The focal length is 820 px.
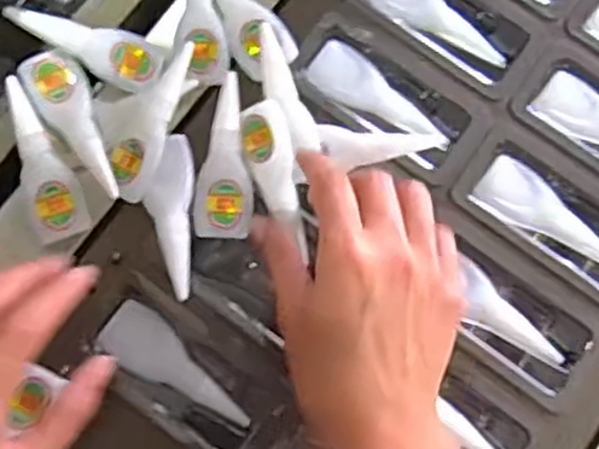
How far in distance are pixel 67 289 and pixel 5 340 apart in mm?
34

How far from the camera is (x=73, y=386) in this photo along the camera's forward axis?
0.360 meters

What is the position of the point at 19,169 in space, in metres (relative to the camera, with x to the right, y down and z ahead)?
(-0.145, -0.028, 0.414)

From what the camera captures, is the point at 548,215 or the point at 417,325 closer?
the point at 417,325

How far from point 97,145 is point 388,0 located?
187 millimetres

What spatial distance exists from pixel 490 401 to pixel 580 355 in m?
0.051

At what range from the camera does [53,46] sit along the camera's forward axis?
16.18 inches

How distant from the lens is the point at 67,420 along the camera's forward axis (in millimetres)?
357

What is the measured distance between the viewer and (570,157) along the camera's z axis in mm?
465

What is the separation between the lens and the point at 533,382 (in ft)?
1.439

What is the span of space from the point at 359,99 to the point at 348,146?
34 millimetres

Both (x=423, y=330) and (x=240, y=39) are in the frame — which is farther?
(x=240, y=39)

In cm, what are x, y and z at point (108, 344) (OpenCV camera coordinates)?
(-9.8, 6.1, 41.6)

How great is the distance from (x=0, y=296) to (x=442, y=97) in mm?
260

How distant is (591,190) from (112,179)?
0.846 feet

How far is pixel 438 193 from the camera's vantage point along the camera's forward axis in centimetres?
45.0

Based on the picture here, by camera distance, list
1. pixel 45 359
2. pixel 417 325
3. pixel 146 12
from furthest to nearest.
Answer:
pixel 146 12 → pixel 45 359 → pixel 417 325

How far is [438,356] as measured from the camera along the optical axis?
0.374 m

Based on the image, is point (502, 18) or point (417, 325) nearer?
point (417, 325)

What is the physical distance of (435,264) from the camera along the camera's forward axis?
37.2 cm

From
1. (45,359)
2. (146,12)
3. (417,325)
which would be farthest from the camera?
(146,12)

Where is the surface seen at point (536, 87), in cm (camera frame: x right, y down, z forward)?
(13.2, -7.7, 46.9)

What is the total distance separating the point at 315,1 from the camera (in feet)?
1.521
